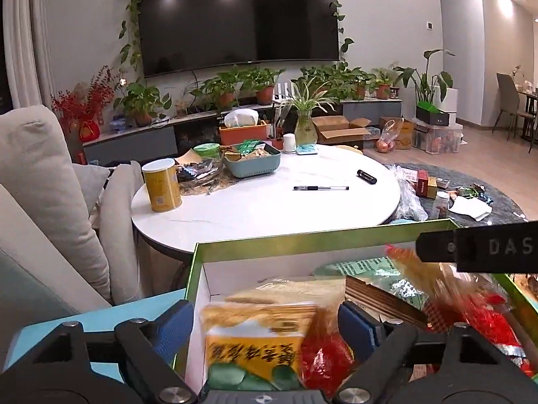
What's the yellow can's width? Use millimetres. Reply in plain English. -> The width of the yellow can is 81 millimeters.
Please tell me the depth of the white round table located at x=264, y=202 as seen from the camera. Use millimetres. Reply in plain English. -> From the look of it, the white round table is 741 millimeters from the camera.
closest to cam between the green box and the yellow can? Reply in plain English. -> The nearer to the camera, of the green box and the yellow can, is the green box.
